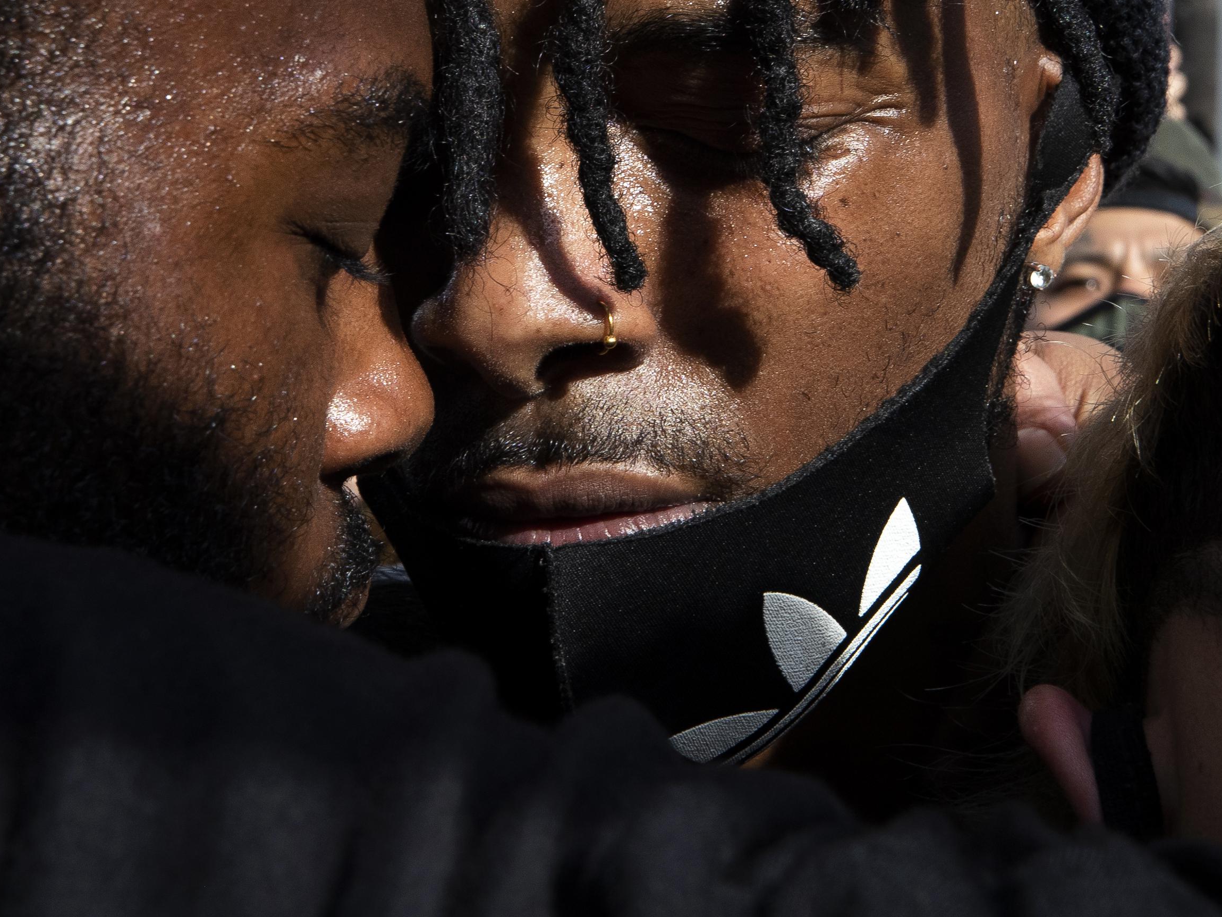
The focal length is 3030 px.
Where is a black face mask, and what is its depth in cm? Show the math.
Location: (757, 554)
Edge pixels: (512, 705), (1088, 158)
Span in pixels = √((1088 − 512)² + (705 − 158)²) = 794 px
Physical span ≈ 14.2 cm
Depth = focal length × physical span / span in pixels = 3030 × 14.2 / 794 = 54.2 cm
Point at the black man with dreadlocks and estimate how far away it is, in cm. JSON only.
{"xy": [765, 19], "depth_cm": 53.9}
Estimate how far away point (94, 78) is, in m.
0.409
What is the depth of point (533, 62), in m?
0.545
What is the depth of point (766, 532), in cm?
54.0
